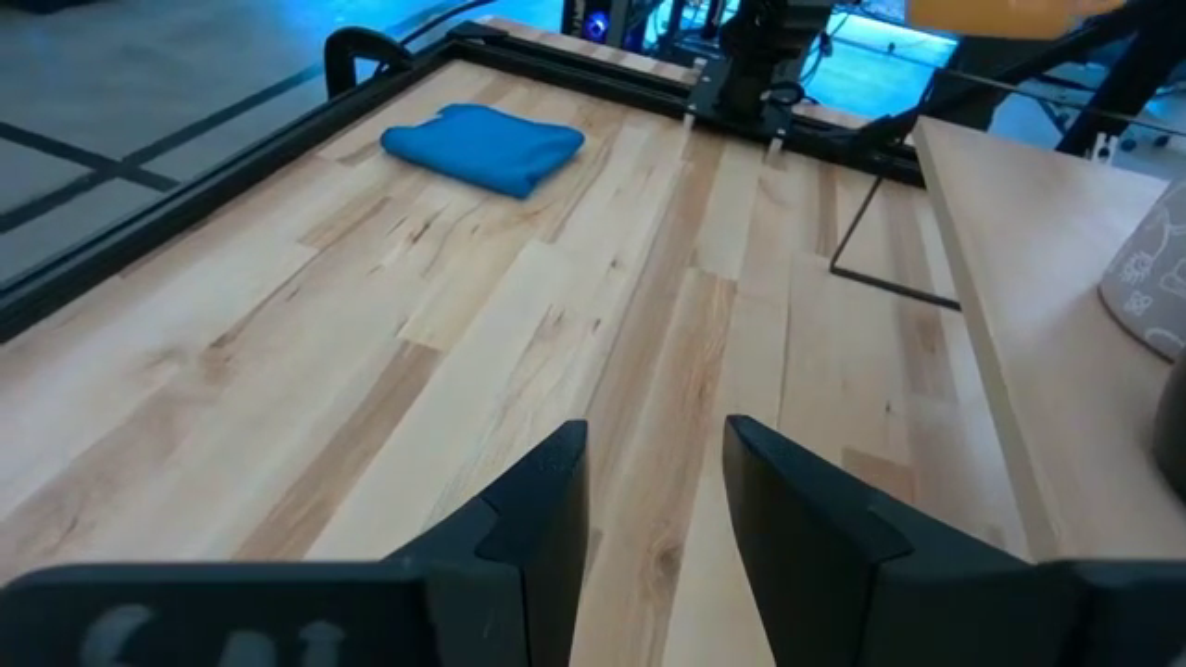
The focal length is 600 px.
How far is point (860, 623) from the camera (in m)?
0.061
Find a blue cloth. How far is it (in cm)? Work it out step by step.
Position in the image: (484, 147)
Opposite edges: (397, 126), (559, 166)
Size in the image = √((559 − 397)² + (166 − 126)²) = 167 px
Physical size ≈ 15.7 cm
Distance = focal length × physical size ÷ size in the image = 600 × 15.7 ÷ 167 = 56.4 cm
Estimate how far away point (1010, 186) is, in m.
0.377
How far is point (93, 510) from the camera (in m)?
0.282
